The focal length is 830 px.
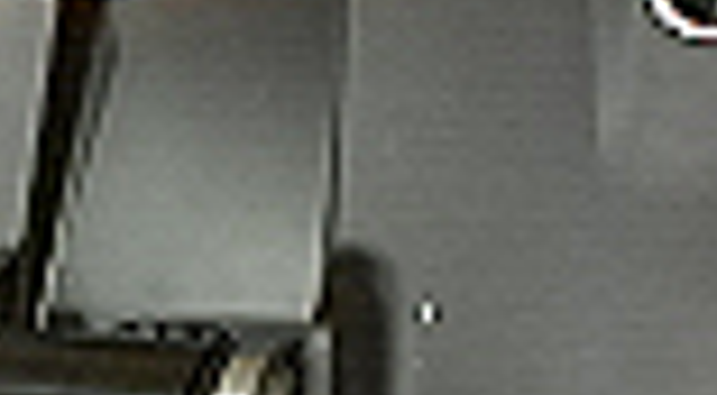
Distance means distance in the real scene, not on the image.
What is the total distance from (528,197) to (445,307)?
66 mm

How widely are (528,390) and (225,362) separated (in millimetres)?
148

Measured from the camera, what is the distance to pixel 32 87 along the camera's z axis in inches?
20.06

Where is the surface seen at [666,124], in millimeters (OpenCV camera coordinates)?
(139, -33, 422)

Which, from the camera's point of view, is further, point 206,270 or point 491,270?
point 206,270

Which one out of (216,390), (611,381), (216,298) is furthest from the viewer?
(216,298)

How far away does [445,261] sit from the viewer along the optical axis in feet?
1.373

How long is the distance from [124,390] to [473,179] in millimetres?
200

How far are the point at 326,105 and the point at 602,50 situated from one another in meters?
0.139

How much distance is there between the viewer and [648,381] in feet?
1.318

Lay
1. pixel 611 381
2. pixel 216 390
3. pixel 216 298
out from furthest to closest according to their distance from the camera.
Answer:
1. pixel 216 298
2. pixel 611 381
3. pixel 216 390

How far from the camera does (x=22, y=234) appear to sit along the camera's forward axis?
1.596 ft

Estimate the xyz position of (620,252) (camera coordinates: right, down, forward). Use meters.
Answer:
(0.118, 0.027, 0.414)

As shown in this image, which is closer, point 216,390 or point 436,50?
point 216,390

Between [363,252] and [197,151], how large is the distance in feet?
0.450

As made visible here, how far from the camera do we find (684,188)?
0.416 meters

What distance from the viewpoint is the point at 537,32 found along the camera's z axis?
0.438 m

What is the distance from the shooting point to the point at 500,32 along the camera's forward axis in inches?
17.37

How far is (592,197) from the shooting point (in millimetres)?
420

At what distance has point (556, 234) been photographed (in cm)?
41.8

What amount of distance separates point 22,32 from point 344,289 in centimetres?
28.1

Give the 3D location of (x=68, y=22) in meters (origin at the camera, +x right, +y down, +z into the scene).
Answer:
(-0.188, -0.115, 0.524)

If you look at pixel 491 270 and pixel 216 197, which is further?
pixel 216 197
